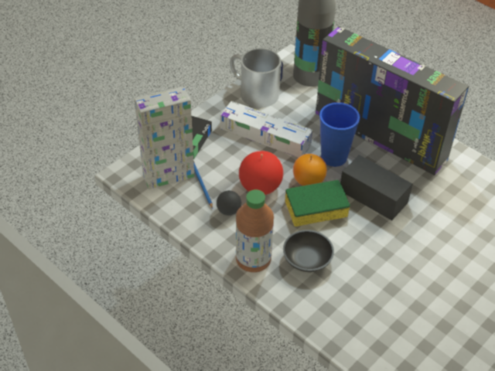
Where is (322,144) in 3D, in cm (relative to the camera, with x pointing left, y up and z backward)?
(-14.4, 7.7, -154.2)

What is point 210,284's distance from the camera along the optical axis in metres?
2.21

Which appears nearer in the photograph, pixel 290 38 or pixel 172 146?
pixel 172 146

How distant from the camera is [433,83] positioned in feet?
4.76

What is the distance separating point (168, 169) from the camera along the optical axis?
4.930ft

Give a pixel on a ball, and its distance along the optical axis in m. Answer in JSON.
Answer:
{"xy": [228, 202], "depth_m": 1.448}

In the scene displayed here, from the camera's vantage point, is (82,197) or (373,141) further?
(82,197)

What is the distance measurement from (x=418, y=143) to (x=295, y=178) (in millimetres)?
243

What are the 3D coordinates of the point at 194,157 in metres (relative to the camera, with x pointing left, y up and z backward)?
(0.103, 0.055, -1.574)

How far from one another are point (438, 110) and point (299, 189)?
11.26 inches

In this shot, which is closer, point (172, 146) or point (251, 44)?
point (172, 146)

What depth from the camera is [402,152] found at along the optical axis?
1576 millimetres

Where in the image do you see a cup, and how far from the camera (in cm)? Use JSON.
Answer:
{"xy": [337, 137], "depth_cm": 150.1}

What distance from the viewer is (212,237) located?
1446mm

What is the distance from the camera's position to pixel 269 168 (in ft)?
4.81

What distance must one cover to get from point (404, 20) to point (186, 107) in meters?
1.84

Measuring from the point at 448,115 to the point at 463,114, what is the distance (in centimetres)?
130.6

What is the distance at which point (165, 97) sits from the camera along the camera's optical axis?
4.604 feet

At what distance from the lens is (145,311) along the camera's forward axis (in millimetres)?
2151
